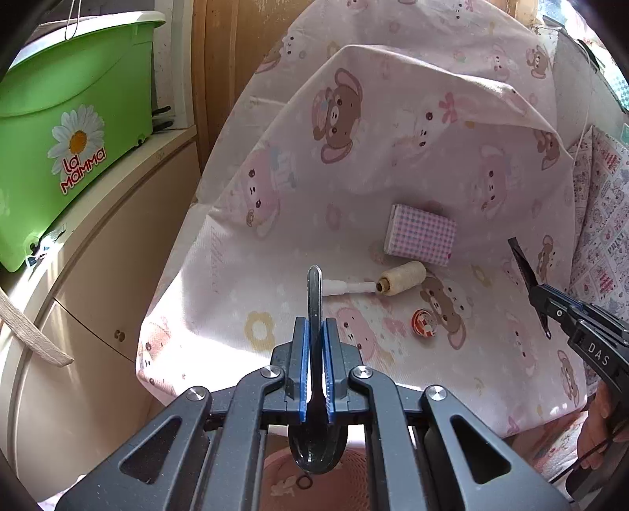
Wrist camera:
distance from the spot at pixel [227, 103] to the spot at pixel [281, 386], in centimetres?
67.8
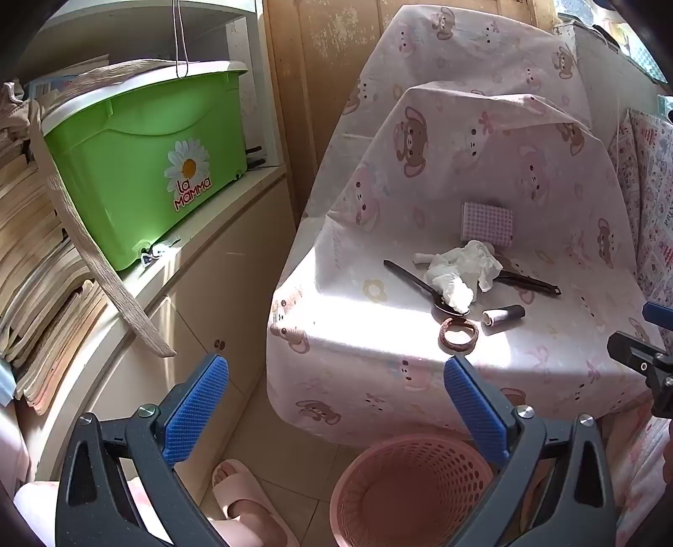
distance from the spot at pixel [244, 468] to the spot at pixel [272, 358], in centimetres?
40.6
